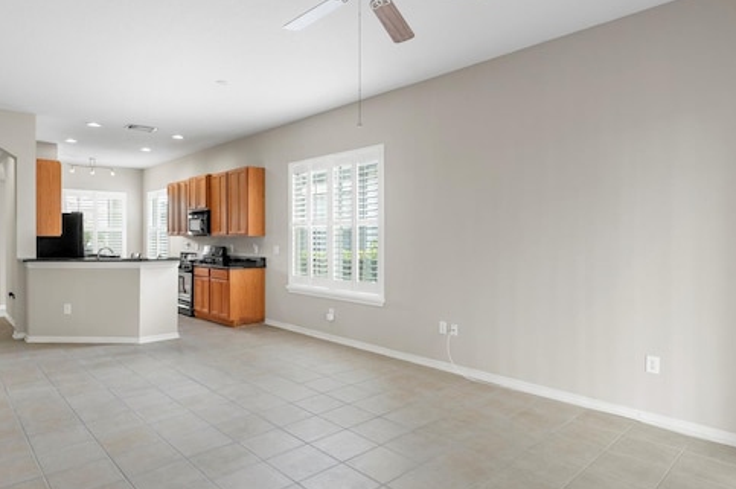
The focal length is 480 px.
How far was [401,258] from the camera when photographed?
5.17 meters

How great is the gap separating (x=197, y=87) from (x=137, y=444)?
3751mm

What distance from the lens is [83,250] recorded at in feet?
22.3

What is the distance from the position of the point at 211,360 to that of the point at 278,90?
3.01m

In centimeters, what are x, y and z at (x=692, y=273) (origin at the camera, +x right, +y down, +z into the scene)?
(217, 20, 325)

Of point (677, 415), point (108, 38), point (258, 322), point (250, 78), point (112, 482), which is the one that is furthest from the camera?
point (258, 322)

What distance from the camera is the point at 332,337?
5969mm

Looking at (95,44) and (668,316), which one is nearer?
(668,316)

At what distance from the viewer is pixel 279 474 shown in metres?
2.54

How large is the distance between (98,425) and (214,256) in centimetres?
502

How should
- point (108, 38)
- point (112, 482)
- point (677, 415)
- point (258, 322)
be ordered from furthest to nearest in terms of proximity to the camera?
point (258, 322) > point (108, 38) > point (677, 415) > point (112, 482)

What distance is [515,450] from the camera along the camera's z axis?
9.55 ft

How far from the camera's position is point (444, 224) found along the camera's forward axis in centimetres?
476

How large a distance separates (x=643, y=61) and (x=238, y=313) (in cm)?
562

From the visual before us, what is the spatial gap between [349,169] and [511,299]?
8.64 ft

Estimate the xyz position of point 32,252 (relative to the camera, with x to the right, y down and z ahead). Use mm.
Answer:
(-4420, 107, 6154)

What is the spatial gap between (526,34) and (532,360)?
2.64 m

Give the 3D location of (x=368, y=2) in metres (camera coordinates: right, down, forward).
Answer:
(0.00, -1.65, 3.37)

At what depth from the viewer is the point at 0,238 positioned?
825 cm

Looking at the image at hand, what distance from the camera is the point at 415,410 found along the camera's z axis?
3563 millimetres

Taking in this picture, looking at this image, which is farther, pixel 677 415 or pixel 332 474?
pixel 677 415

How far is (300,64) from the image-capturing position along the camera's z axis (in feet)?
14.9

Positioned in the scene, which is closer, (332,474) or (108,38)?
(332,474)
